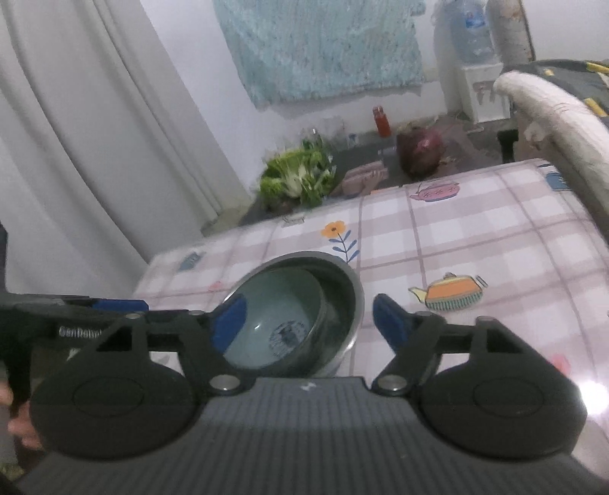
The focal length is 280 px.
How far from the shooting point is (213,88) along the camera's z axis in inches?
61.37

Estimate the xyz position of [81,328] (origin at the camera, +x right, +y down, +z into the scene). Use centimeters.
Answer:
(-13.5, 5.7, 12.2)

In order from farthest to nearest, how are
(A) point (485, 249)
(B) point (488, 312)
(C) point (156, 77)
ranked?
(C) point (156, 77) → (A) point (485, 249) → (B) point (488, 312)

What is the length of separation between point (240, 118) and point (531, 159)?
1.783 metres

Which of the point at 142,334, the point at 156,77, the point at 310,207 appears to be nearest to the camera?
the point at 142,334

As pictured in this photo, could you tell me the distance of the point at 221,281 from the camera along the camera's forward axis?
423mm

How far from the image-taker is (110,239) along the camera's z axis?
1.115m

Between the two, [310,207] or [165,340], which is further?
[310,207]

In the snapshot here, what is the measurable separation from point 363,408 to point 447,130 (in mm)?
708

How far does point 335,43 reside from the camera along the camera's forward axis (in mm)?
1527

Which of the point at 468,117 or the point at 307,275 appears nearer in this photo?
the point at 307,275

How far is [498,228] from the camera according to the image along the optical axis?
279mm

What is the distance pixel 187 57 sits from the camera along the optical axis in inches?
53.34

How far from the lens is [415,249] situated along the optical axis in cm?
31.5

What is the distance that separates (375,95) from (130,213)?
1.645 metres

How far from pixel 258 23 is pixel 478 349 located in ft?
6.823

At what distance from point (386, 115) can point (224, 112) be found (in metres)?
1.072

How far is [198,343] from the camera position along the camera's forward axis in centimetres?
7.2

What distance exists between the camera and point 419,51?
1.428 meters

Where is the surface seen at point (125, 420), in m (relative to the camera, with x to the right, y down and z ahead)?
(-0.035, 0.036, 0.037)

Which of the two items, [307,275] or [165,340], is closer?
[165,340]

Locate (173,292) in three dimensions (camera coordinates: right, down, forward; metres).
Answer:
(-0.240, 0.104, 0.458)

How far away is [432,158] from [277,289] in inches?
14.39
